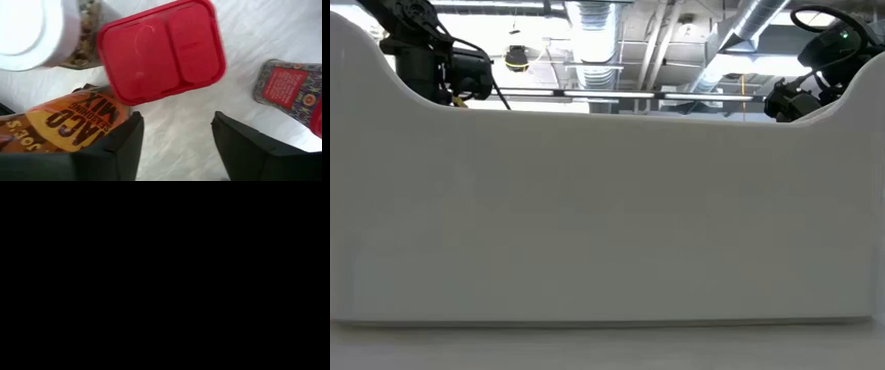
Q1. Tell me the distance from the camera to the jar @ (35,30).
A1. It's 0.068 m away.

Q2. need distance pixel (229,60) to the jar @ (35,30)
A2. I'd say 0.165 m.

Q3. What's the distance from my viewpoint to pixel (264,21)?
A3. Estimated at 0.166 m.

